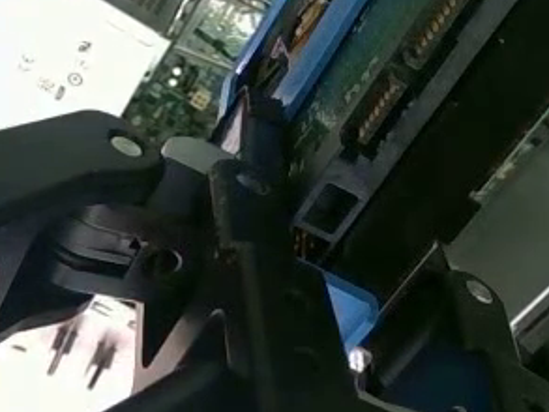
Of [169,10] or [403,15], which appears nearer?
[403,15]

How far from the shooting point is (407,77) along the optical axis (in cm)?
12.0

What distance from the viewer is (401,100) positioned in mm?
122

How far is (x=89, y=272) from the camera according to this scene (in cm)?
11.0

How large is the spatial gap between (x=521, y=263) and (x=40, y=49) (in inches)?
11.38

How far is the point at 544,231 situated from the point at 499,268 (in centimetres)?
3.9

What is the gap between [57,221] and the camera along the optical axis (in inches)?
4.15

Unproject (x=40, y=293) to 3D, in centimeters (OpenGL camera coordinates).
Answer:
(-3.4, -1.2, -10.6)

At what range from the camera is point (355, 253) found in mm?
134

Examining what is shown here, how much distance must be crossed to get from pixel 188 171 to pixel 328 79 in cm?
4.0

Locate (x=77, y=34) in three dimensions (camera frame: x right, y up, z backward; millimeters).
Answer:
(-89, 77, -334)

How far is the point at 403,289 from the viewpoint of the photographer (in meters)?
0.133

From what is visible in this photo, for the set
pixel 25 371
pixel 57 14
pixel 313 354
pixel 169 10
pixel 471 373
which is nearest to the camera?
pixel 313 354

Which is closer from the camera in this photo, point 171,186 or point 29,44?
point 171,186

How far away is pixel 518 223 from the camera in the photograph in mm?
468

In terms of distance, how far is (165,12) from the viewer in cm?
35.7

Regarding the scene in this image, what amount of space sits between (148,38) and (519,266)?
9.75 inches

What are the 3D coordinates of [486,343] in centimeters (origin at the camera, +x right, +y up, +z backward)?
(3.3, -2.1, -11.4)

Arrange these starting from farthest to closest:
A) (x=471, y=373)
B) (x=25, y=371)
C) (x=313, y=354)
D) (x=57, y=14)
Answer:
1. (x=25, y=371)
2. (x=57, y=14)
3. (x=471, y=373)
4. (x=313, y=354)

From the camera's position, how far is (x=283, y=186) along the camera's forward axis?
5.17 inches

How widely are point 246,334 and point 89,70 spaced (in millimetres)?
282

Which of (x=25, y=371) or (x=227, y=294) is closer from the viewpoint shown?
(x=227, y=294)
